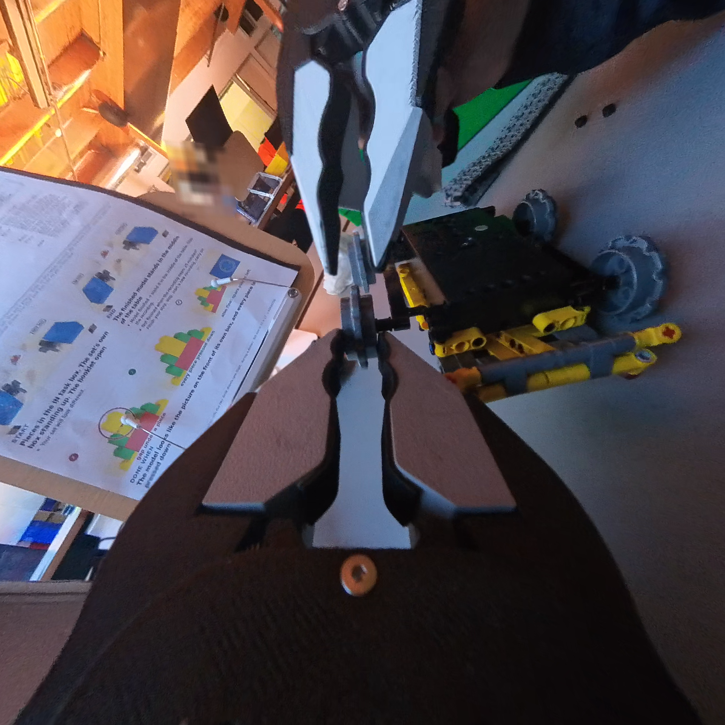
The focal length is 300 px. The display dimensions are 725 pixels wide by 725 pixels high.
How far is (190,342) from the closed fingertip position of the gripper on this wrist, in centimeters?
25.4

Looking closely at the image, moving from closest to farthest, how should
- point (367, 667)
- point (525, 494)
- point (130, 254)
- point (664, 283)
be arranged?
point (367, 667) < point (525, 494) < point (664, 283) < point (130, 254)

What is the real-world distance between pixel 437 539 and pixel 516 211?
209 millimetres

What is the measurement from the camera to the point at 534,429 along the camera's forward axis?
0.519 feet

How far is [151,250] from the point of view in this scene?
0.347 meters

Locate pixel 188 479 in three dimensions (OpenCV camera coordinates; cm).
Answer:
(-3.9, 2.6, 6.9)

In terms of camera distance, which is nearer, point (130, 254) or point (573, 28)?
point (573, 28)

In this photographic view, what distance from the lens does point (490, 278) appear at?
5.54 inches

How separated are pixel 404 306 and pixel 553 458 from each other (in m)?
0.102

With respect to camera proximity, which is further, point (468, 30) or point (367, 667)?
point (468, 30)

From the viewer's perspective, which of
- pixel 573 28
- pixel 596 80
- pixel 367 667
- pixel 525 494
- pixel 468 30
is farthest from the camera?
pixel 596 80

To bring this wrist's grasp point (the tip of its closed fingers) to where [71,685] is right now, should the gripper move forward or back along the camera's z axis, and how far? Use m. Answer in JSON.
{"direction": "back", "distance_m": 0.110}

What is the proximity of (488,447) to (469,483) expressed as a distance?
13 mm

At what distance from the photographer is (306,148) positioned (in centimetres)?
15.3

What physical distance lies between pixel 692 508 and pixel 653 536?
0.052 ft

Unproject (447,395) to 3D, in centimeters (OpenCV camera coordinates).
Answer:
(2.6, 1.0, 9.4)

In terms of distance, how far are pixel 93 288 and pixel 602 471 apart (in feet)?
1.475

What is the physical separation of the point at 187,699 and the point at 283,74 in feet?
0.744

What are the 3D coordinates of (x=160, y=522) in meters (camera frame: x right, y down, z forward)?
(-0.040, 0.032, 0.061)

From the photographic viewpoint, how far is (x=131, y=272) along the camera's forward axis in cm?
33.5

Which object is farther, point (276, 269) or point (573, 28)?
point (276, 269)

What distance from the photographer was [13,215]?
13.98 inches

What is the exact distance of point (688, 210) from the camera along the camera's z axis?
0.153 m

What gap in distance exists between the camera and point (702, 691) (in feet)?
0.292

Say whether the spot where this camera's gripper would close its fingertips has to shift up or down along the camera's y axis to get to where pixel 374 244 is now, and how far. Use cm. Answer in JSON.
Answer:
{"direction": "up", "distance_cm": 3.9}

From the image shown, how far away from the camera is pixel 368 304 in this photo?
0.442ft

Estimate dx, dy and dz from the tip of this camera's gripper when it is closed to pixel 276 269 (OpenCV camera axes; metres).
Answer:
(-0.104, -0.098, 0.219)
